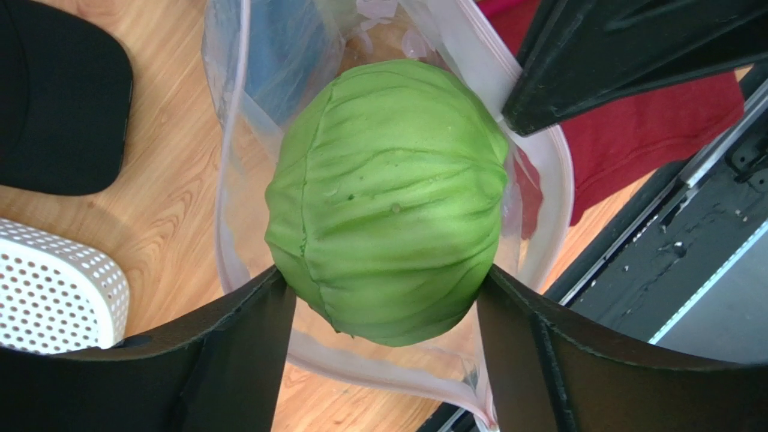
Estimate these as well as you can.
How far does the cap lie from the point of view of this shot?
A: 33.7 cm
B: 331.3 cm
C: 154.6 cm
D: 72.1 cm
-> A
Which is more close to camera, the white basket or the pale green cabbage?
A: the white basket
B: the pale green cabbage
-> B
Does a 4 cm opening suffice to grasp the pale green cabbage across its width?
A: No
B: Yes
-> A
